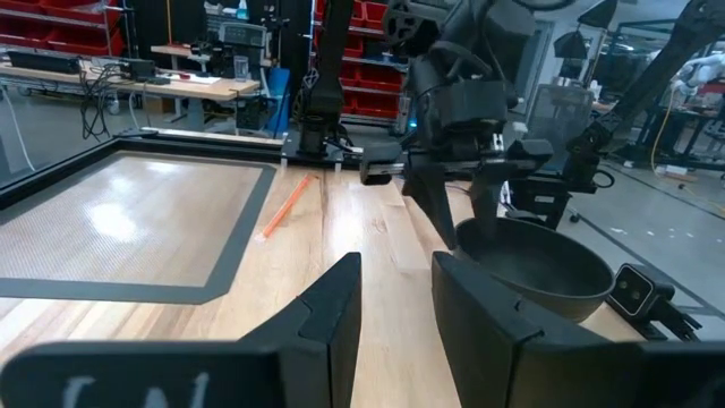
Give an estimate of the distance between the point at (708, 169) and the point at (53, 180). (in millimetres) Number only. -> 5861
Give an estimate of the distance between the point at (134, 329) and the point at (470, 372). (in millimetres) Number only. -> 317
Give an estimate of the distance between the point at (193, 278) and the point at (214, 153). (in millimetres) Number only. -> 439
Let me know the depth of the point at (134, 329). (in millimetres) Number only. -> 301
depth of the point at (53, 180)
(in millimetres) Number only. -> 530
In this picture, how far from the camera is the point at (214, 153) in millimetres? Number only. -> 750
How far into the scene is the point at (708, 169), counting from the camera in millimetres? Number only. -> 4269
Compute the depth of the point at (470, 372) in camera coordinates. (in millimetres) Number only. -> 78
